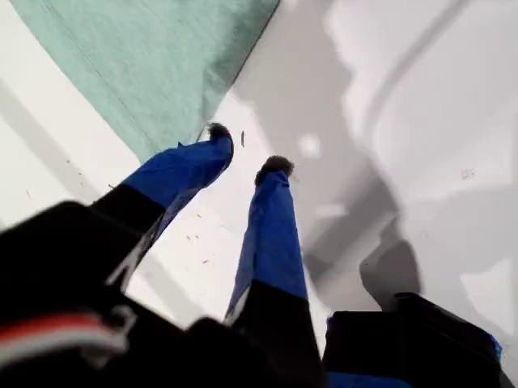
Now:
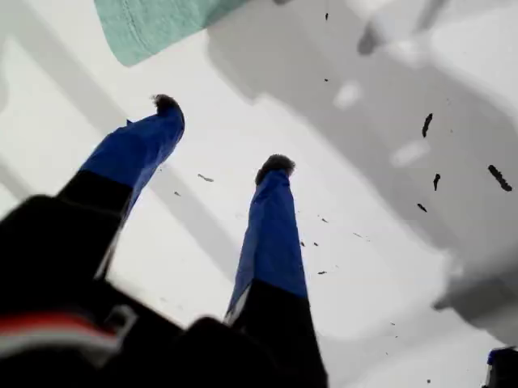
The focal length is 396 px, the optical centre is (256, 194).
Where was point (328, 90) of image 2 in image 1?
[175, 103]
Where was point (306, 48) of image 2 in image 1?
[156, 75]
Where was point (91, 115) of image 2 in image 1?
[21, 131]
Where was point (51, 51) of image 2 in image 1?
out of view
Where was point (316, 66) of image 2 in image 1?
[165, 87]
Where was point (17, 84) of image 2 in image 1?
out of view
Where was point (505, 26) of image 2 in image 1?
[256, 58]
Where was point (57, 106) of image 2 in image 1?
out of view
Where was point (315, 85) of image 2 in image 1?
[166, 100]
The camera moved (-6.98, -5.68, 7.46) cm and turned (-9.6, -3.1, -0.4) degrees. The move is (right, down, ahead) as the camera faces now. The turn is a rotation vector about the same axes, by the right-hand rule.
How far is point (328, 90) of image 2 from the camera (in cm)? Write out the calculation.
Match in image 1: (175, 103)
Lens distortion: small
With the camera's turn undone = (175, 103) rotated by (9.6, 3.1, 0.4) degrees = (194, 30)
Parallax in x = 194 - 328 = -134 px
Pixels from centre = 194 - 256 = -62 px
Depth = (focal length × move right - pixels from centre × move ahead) / parallax = (396 × (-6.98) - (-62) × 7.46) / (-134) = (-2764.08 - (-462.52)) / (-134) = -2301.56 / (-134) = 17.2 cm
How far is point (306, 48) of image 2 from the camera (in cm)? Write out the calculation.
Match in image 1: (156, 75)
Lens distortion: small
With the camera's turn undone = (156, 75) rotated by (9.6, 3.1, 0.4) degrees = (174, -1)
Parallax in x = 174 - 306 = -132 px
Pixels from centre = 174 - 256 = -82 px
Depth = (focal length × move right - pixels from centre × move ahead) / parallax = (396 × (-6.98) - (-82) × 7.46) / (-132) = (-2764.08 - (-611.72)) / (-132) = -2152.36 / (-132) = 16.3 cm
